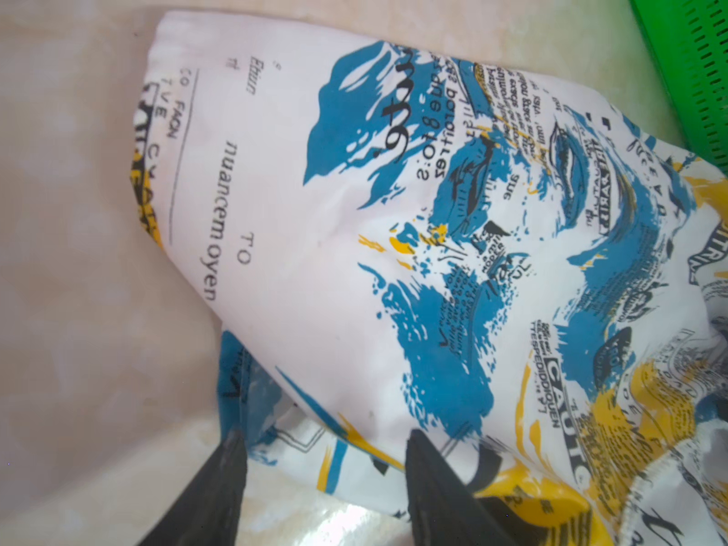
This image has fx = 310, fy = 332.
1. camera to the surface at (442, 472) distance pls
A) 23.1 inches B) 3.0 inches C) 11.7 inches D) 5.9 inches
B
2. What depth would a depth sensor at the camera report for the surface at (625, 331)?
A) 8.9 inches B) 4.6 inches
A
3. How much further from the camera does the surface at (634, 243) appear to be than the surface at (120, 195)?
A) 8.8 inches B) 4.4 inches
B
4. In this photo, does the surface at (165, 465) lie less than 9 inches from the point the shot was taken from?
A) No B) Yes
B
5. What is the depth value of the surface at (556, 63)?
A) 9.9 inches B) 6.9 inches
A
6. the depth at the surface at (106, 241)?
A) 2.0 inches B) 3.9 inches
B
